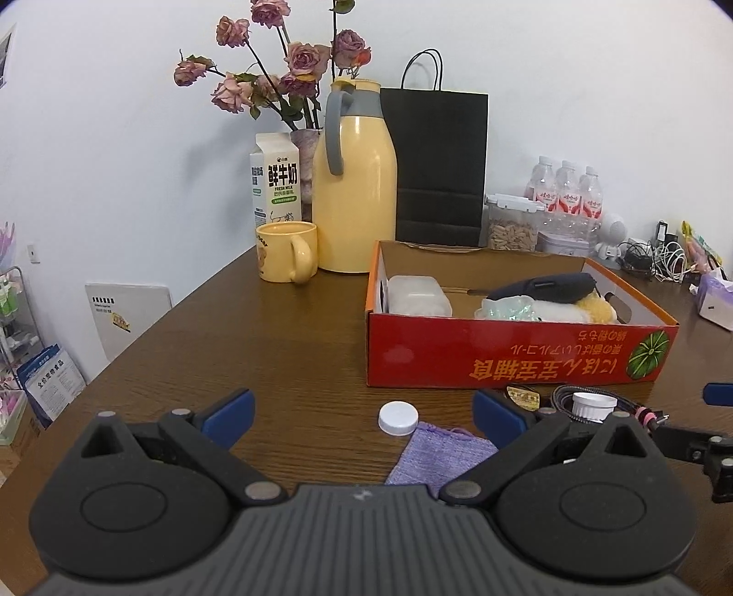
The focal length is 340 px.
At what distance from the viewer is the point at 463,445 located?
0.217 metres

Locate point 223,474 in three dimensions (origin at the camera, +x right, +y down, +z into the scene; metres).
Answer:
(-0.031, 0.036, 0.063)

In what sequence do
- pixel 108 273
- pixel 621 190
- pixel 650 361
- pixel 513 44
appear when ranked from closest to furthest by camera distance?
pixel 650 361, pixel 513 44, pixel 621 190, pixel 108 273

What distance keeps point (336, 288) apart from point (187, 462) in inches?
16.67

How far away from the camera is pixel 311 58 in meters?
0.445

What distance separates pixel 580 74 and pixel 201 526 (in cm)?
94.0

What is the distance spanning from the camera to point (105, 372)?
0.283 m

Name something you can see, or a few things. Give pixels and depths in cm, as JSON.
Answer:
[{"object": "white cap", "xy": [397, 417], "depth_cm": 24.3}, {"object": "purple cloth", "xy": [440, 456], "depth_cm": 20.9}]

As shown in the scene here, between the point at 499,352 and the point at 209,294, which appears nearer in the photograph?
the point at 499,352

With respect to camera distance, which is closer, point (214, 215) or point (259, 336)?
point (259, 336)

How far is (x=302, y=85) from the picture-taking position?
482mm

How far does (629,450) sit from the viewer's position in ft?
0.220

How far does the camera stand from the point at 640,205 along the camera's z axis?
0.650m

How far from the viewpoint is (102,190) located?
2.586 ft

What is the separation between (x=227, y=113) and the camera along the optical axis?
0.684 meters

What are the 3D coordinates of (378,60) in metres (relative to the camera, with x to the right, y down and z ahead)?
(0.029, -0.537, 0.608)

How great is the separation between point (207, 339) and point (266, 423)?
158 mm

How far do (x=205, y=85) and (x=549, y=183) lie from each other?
0.857m
